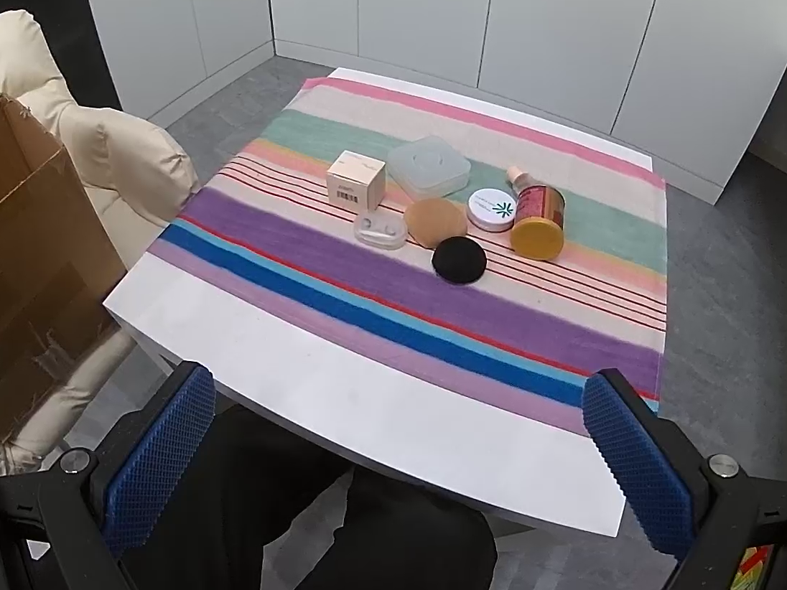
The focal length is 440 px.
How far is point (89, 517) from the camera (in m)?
0.048
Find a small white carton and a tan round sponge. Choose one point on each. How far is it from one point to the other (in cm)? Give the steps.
Small white carton: pixel (356, 181), depth ~ 45.8 cm
Tan round sponge: pixel (435, 222), depth ~ 47.1 cm
Difference in the image plane ~ 9.3 cm
Depth difference = 47.1 - 45.8 = 1.3 cm
Straight-line distance = sqrt(difference in the image plane**2 + depth difference**2) = sqrt(9.3**2 + 1.3**2) = 9.4 cm
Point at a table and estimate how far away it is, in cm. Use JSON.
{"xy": [365, 421], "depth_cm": 34.4}
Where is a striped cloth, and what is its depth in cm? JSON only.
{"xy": [466, 306], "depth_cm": 42.0}
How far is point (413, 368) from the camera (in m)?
0.377
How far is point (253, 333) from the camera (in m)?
0.394
